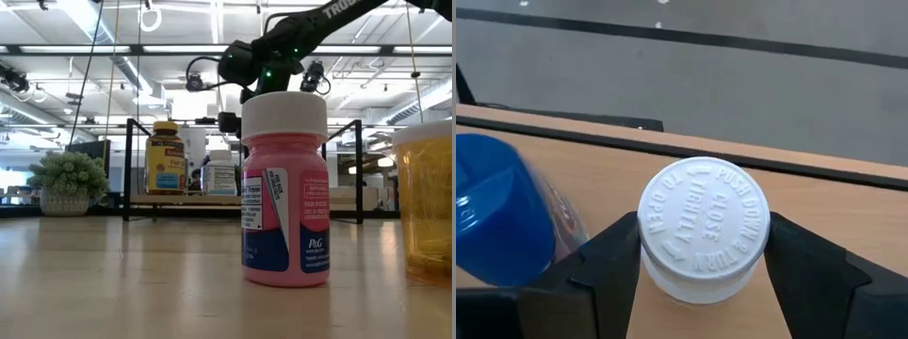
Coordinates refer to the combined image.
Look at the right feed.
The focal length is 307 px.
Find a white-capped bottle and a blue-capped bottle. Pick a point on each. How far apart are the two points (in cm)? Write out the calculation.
White-capped bottle: at (705, 229), depth ≈ 9.6 cm
Blue-capped bottle: at (471, 217), depth ≈ 10.6 cm
Gap across the image ≈ 8.0 cm
Depth gap = 10.6 − 9.6 = 1.0 cm
Distance = √(gap across the image² + depth gap²) = √(8.0² + 1.0²) = 8.1 cm
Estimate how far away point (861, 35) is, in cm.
148.8
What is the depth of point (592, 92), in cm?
133.4
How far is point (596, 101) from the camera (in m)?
1.31
